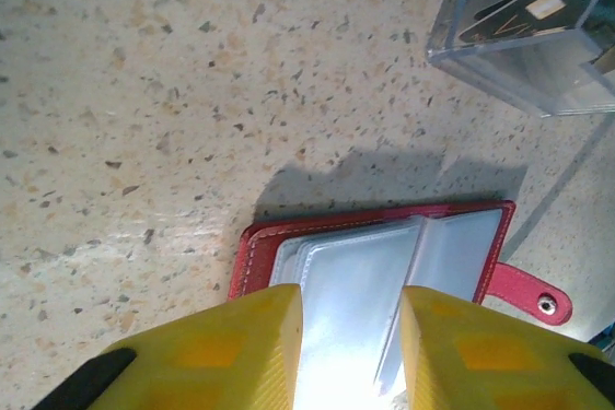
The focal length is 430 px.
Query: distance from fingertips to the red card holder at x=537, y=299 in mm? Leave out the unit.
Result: 180
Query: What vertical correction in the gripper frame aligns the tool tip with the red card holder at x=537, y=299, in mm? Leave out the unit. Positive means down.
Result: 105
